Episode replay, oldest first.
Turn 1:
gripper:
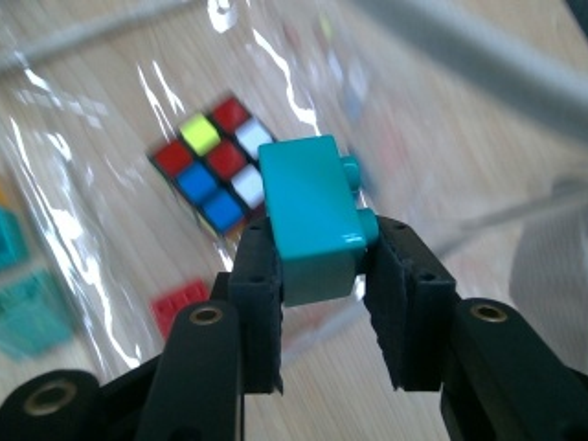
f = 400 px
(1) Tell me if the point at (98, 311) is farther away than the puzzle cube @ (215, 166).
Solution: Yep.
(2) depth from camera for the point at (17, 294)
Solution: About 20.9 cm.
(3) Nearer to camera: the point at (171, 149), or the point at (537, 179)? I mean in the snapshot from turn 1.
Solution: The point at (171, 149).
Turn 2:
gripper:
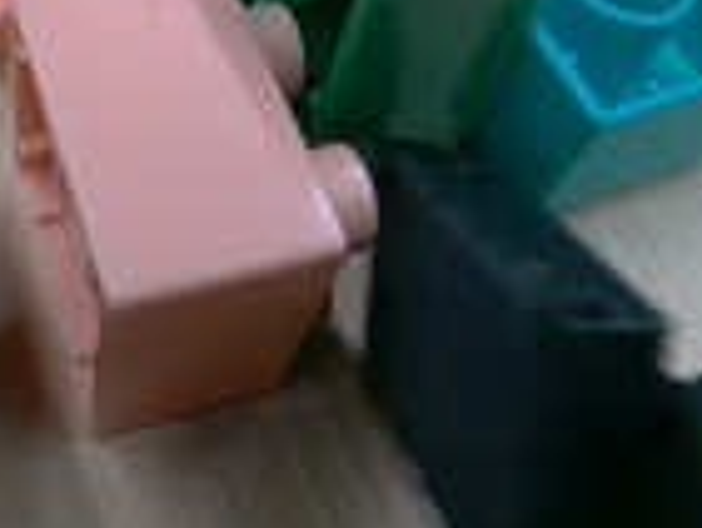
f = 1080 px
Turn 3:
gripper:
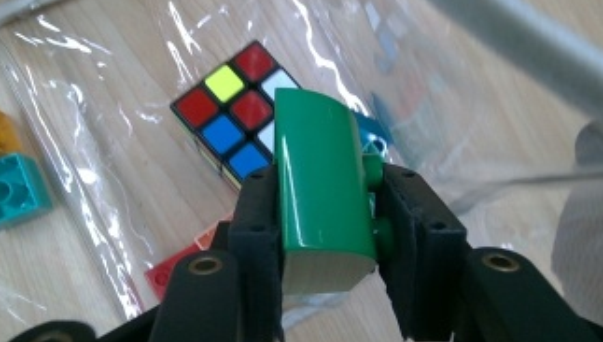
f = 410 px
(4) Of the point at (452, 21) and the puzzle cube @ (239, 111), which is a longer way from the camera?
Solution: The point at (452, 21).
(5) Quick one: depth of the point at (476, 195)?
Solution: About 27.2 cm.
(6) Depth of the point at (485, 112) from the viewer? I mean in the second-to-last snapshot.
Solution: About 11.5 cm.
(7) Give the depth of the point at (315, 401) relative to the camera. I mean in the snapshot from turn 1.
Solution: About 23.7 cm.
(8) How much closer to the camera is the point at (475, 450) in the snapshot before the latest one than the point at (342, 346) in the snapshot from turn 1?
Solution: 16.6 cm.
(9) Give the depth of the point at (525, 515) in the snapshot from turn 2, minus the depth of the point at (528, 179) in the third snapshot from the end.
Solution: -21.5 cm.
